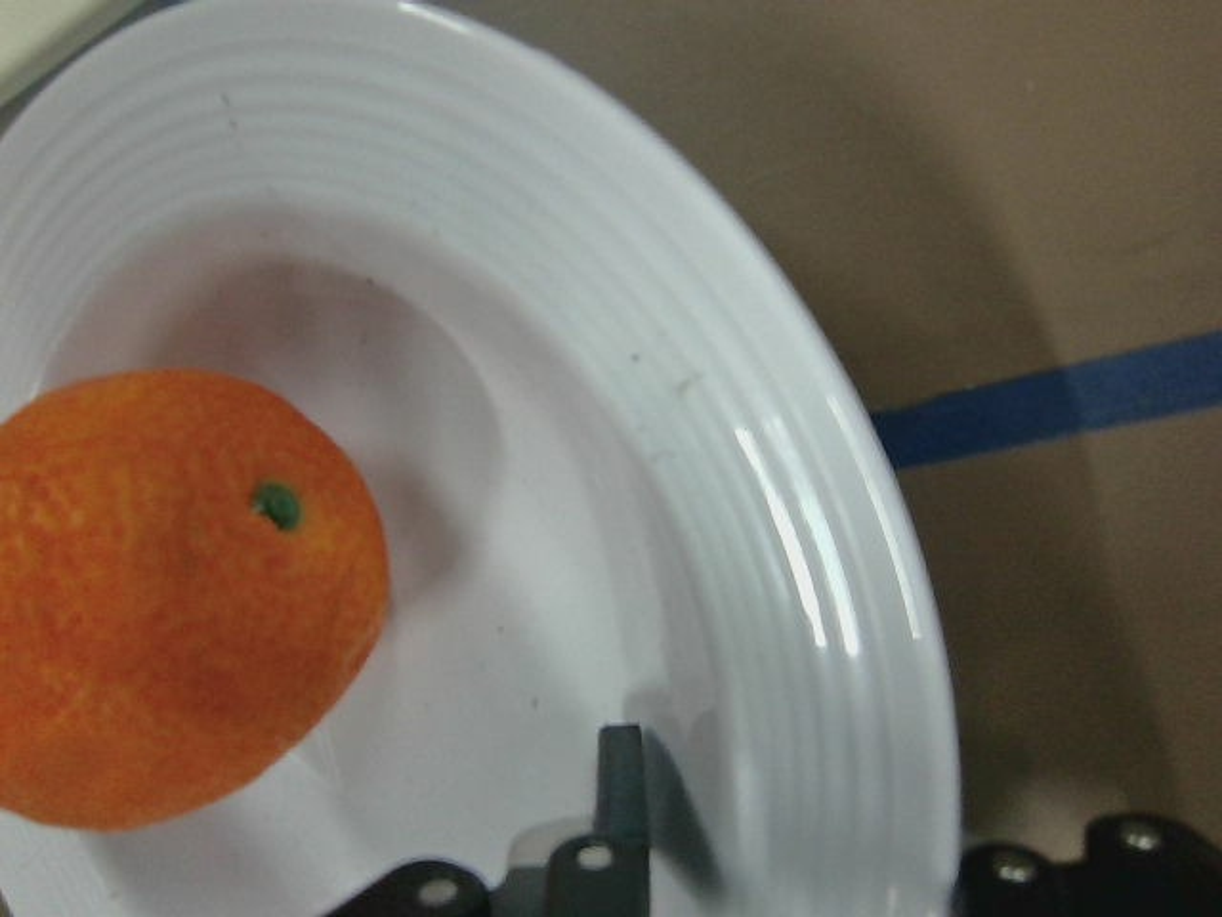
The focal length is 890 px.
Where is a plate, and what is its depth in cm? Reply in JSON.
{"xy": [367, 209], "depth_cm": 13.3}
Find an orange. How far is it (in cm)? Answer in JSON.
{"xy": [197, 581], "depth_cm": 12.0}
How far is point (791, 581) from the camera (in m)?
0.109
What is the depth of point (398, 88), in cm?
12.6
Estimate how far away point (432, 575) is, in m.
0.162
